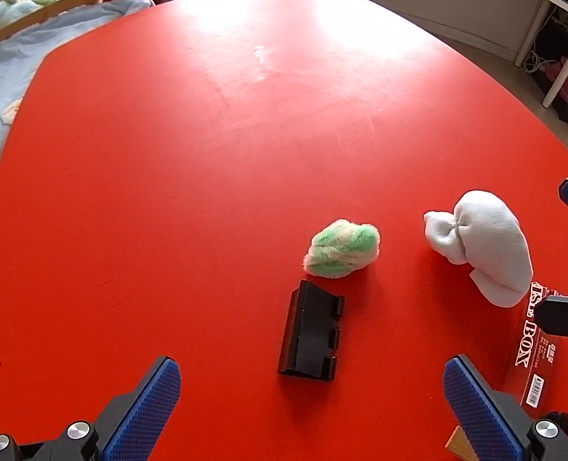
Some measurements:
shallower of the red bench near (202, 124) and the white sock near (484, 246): The white sock
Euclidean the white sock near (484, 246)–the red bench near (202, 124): 200mm
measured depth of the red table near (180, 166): 205mm
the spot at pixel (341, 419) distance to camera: 122mm
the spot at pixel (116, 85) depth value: 274mm
